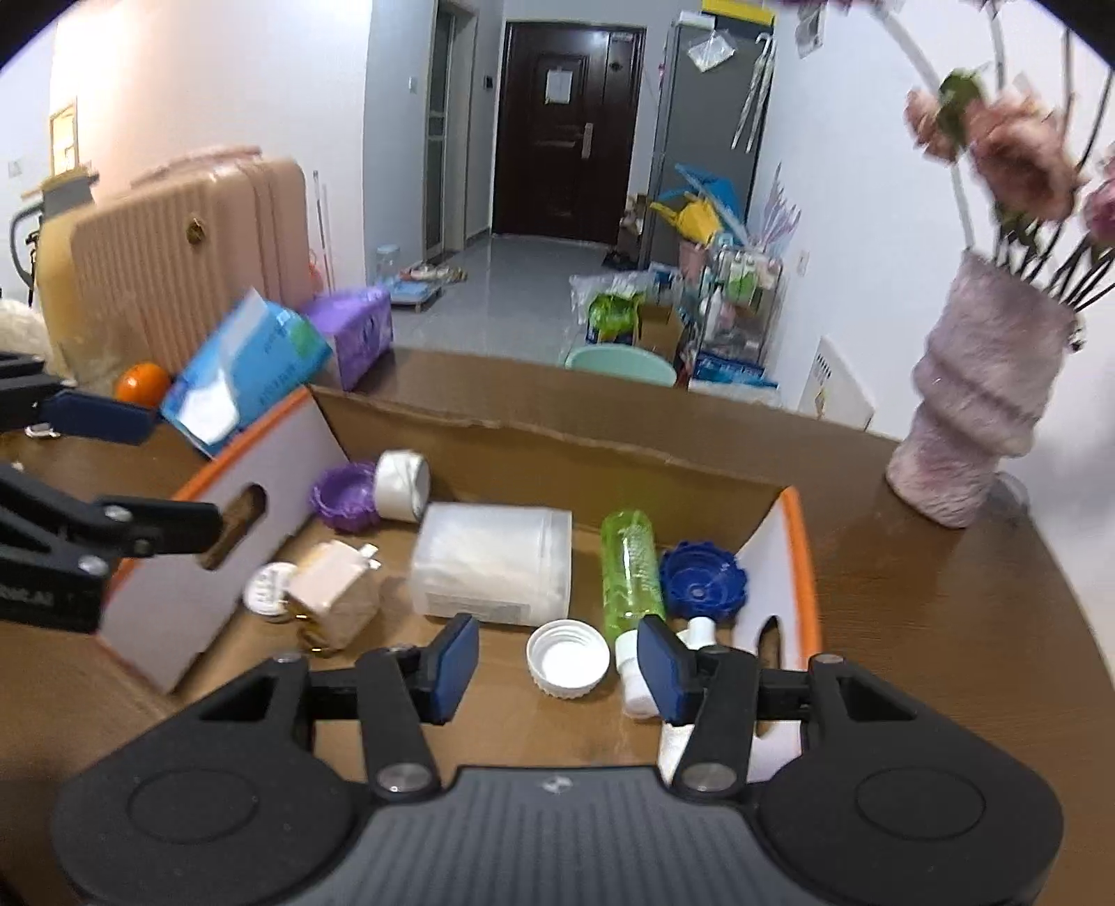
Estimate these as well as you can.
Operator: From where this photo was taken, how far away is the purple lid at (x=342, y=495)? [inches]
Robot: It's roughly 12.9 inches from the lens.
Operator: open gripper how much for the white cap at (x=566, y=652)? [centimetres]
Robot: I'd say 4.1 centimetres.
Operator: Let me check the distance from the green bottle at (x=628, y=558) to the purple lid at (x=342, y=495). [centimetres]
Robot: Best guess: 19.2 centimetres.
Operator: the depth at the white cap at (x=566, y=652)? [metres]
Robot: 0.255 metres from the camera.
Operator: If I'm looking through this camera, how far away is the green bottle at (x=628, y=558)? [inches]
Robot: It's 11.2 inches away.
